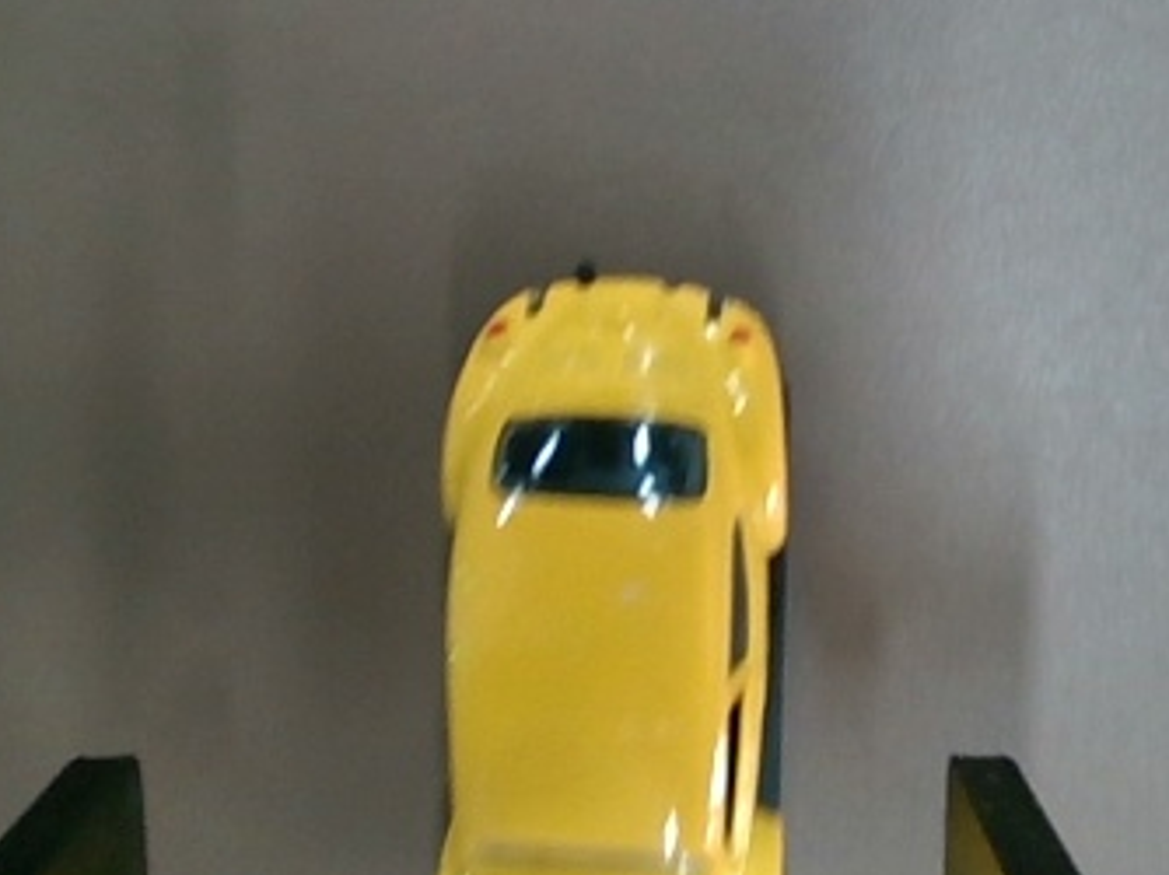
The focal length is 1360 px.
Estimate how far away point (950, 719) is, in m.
0.191
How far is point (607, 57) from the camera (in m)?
0.192
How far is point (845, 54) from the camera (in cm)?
18.8
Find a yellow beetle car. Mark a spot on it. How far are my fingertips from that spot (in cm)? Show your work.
Where the fingertips would meet: at (548, 783), depth ≈ 16.4 cm
Yellow beetle car: at (610, 869), depth ≈ 16.4 cm
Ahead = object depth − fingertip depth = 16.4 − 16.4 = 0.0 cm
Right of the fingertips ≈ 0.8 cm
Down from the fingertips ≈ 1.0 cm
Total distance = √(ahead² + right² + down²) = √(0.0² + 0.8² + 1.0²) = 1.3 cm
